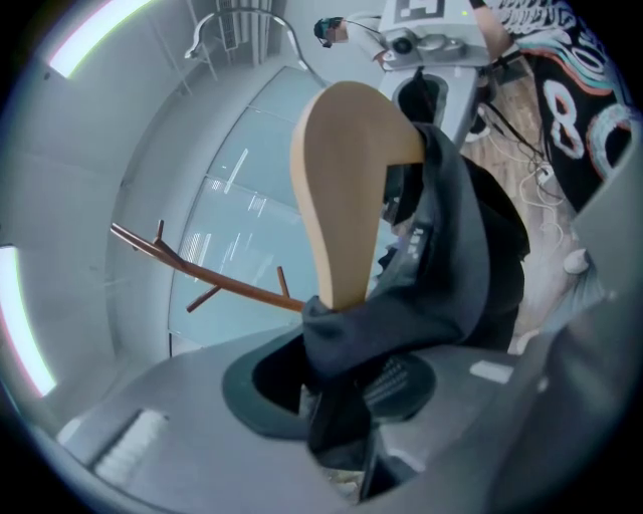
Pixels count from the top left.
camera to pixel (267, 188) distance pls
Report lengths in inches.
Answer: 66.3 inches
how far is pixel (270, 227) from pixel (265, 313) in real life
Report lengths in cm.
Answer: 114.9 centimetres
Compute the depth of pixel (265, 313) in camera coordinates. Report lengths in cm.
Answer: 189.8 centimetres
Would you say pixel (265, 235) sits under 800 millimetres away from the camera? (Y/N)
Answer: N
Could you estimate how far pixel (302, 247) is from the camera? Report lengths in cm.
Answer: 191.0 centimetres
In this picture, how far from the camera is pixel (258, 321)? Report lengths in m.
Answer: 1.884 metres
